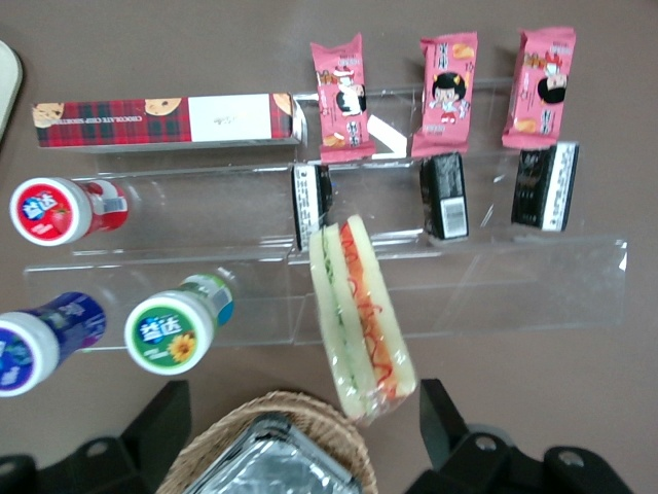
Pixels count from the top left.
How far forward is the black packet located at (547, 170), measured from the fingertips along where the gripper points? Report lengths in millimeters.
193

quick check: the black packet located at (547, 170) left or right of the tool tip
right

